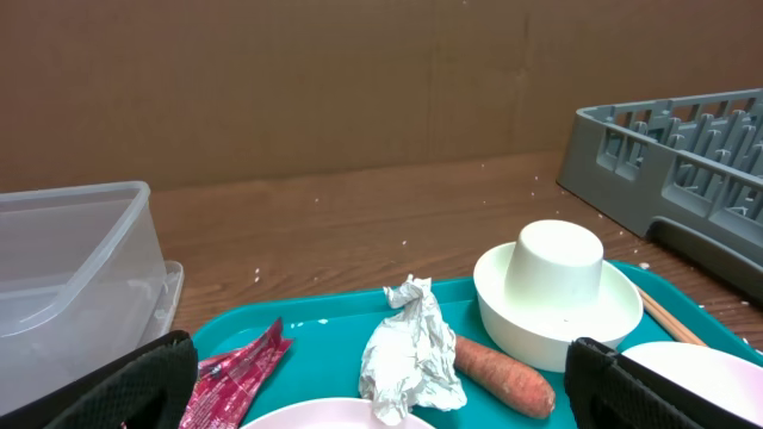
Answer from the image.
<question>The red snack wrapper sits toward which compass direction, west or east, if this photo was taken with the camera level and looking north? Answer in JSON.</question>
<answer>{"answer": "west"}</answer>
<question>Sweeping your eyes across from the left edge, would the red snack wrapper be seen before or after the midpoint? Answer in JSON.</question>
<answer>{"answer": "before"}</answer>
